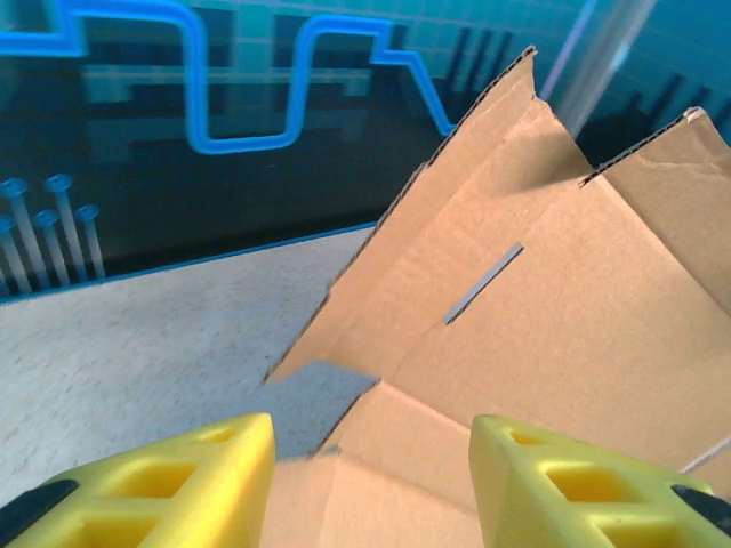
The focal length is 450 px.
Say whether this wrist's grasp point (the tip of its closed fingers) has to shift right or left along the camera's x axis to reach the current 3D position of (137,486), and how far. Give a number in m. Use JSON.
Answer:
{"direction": "left", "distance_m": 0.037}

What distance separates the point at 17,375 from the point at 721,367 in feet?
1.91

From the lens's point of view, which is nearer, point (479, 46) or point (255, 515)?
point (255, 515)

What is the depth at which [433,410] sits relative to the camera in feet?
0.91

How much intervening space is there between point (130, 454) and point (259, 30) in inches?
18.44

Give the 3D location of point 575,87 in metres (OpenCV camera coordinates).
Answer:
(0.371, -0.329, 0.780)

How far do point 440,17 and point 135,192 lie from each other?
1.378ft

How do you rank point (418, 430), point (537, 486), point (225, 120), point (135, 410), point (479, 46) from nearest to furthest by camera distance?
1. point (537, 486)
2. point (418, 430)
3. point (135, 410)
4. point (225, 120)
5. point (479, 46)

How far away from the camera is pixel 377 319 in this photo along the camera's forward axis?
0.23m

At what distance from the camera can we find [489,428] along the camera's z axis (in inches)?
3.20

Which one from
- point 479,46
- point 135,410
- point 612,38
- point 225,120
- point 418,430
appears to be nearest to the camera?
point 418,430

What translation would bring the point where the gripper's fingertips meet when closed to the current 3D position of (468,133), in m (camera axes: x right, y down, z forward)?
(0.037, -0.086, 0.071)

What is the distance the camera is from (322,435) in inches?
17.39

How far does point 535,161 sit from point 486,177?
24 millimetres

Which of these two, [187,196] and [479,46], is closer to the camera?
[187,196]

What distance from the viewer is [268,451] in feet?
0.30

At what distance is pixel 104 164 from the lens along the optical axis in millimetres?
447

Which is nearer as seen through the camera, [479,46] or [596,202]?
[596,202]

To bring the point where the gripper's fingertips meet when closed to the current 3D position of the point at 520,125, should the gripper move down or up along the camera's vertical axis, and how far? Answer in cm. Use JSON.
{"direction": "up", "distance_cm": 9.5}

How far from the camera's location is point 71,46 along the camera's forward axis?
0.37m

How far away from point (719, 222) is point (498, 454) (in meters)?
0.22

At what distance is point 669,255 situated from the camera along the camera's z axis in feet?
0.80

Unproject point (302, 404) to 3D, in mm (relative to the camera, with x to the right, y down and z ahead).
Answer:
(-66, 136, 461)

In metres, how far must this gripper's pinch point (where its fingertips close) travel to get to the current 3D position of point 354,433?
0.19

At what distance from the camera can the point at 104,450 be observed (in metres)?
0.38

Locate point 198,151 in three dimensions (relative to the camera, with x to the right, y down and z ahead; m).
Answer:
(-0.186, -0.136, 0.493)

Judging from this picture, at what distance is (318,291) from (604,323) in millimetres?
380
